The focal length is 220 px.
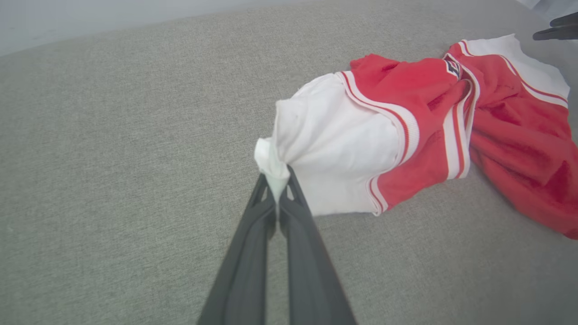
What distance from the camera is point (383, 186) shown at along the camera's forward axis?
17.9 centimetres

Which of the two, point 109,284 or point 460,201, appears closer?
point 109,284

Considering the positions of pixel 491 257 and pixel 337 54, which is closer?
pixel 491 257

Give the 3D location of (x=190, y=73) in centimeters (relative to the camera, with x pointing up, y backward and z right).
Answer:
(9.5, -25.1, -11.2)

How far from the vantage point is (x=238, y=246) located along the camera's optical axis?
64mm

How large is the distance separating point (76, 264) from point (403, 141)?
25.4cm

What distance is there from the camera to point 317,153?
4.86 inches

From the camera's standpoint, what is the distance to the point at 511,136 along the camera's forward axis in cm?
19.9

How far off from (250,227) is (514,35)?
1.757 feet

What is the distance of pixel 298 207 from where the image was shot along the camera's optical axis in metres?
0.079

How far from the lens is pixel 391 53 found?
0.949 ft

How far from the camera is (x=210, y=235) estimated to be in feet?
0.576

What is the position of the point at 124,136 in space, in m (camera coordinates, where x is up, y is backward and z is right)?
(0.019, -0.208, -0.157)

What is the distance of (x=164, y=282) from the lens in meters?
0.160

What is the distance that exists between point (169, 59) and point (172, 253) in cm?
22.0

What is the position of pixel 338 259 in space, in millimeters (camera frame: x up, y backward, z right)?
(-84, -178, 41)

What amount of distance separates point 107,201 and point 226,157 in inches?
4.12

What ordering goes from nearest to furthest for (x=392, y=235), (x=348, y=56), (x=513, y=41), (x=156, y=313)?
(x=156, y=313) < (x=392, y=235) < (x=348, y=56) < (x=513, y=41)

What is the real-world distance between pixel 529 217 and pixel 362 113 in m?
0.216

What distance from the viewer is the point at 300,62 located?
267 mm

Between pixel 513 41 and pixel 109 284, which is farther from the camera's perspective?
pixel 513 41

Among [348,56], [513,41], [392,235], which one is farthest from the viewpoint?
[513,41]

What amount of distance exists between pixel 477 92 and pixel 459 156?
7.4 cm
